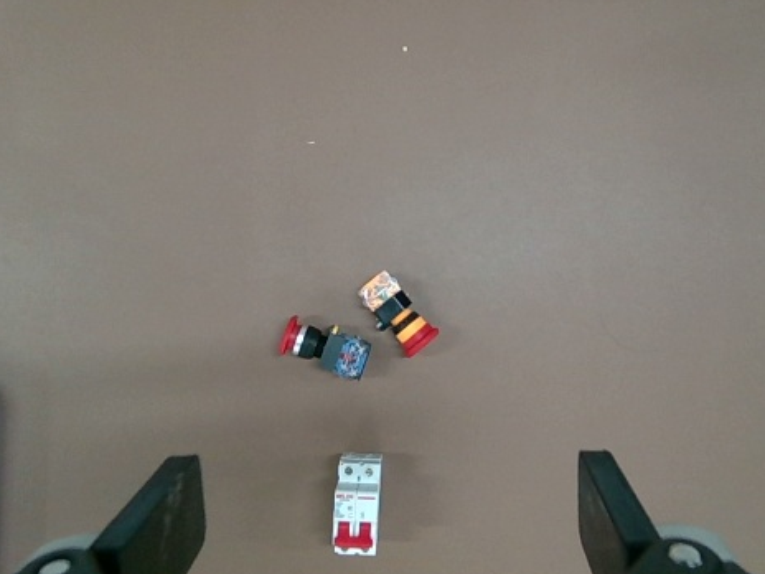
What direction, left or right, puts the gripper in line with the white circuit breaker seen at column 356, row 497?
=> Left
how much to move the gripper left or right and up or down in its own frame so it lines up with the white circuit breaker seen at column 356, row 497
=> 1.9 inches left; 7.8 inches down
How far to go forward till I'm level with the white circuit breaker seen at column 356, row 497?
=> 13.3 inches
